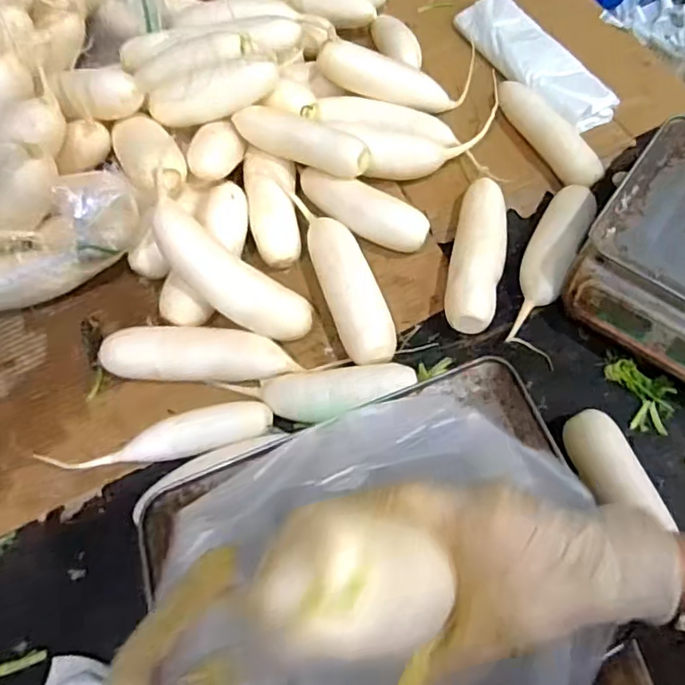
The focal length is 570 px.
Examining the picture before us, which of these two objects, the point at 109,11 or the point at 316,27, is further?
the point at 109,11

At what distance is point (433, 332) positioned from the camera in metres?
0.65

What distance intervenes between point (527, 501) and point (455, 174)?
0.52 meters

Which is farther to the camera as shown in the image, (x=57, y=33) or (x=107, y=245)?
(x=57, y=33)

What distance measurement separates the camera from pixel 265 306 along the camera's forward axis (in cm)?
61.6

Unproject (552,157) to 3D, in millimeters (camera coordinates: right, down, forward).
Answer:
(272, -239, 672)

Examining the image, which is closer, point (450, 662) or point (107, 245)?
point (450, 662)

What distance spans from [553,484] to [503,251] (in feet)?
1.05

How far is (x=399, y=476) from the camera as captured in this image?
363mm

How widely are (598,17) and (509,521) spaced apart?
848 mm

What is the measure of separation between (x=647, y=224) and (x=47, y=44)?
0.73 m

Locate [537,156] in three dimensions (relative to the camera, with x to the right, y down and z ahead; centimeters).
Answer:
(26.1, -24.8, 69.8)

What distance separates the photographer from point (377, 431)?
1.224 feet

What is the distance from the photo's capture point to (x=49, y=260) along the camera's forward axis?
24.71 inches

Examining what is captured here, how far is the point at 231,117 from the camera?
2.197ft

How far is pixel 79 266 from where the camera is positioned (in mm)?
649

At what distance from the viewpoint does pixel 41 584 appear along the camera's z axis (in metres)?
0.59

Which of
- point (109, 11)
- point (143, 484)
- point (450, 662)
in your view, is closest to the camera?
point (450, 662)

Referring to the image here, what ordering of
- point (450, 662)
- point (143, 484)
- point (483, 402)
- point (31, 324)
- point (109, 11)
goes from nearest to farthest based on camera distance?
point (450, 662) → point (483, 402) → point (143, 484) → point (31, 324) → point (109, 11)

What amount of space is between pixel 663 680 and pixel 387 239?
0.49 metres

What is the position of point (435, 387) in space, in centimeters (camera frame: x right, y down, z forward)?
(8.7, 3.9, 51.5)

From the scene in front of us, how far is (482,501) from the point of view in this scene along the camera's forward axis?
0.30 m

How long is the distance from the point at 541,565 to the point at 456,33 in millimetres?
818
